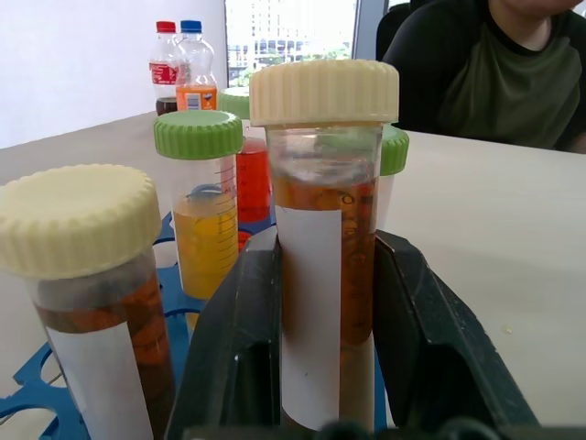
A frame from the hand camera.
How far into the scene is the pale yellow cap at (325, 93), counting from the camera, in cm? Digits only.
6.7
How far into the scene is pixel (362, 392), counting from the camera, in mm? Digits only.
91
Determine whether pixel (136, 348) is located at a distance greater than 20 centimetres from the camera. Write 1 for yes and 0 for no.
0
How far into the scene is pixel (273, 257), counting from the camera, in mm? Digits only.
76
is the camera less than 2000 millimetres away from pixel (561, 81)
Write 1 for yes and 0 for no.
1
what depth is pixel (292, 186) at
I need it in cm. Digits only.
7.7
